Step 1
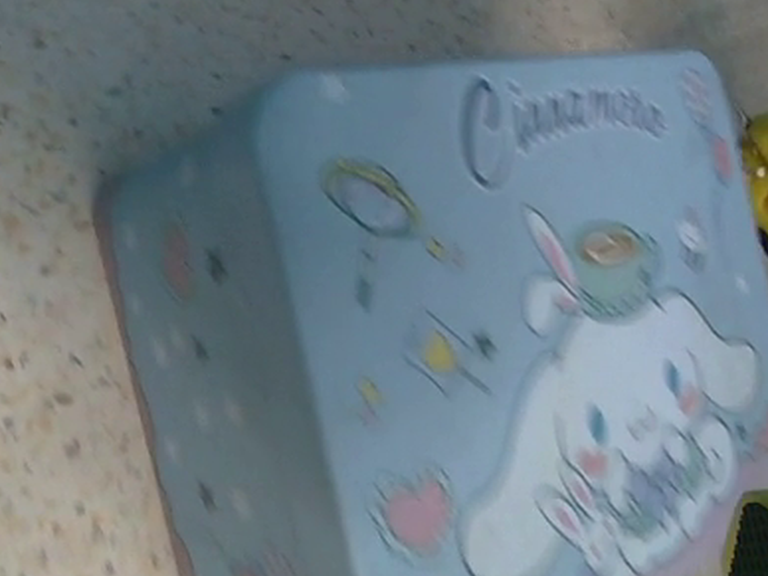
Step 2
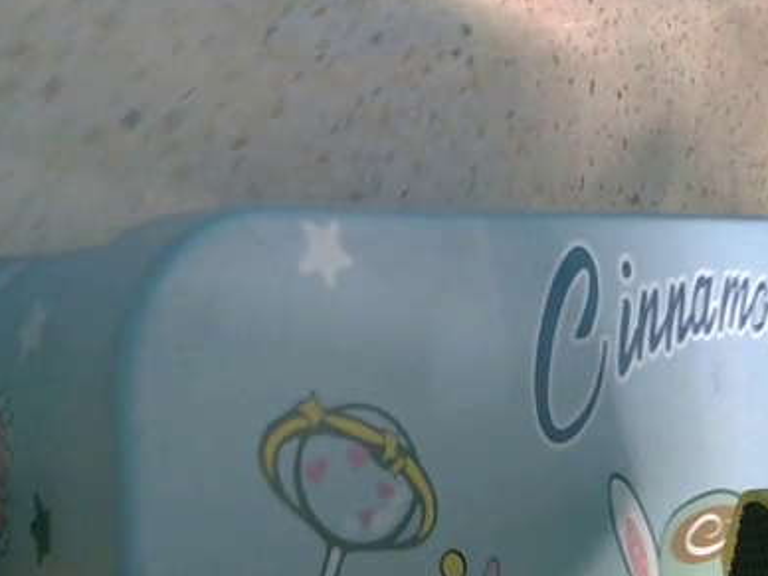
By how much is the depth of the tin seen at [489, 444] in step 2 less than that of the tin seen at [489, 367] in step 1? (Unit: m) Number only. 0.061
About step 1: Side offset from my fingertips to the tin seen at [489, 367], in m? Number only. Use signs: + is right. 0.028
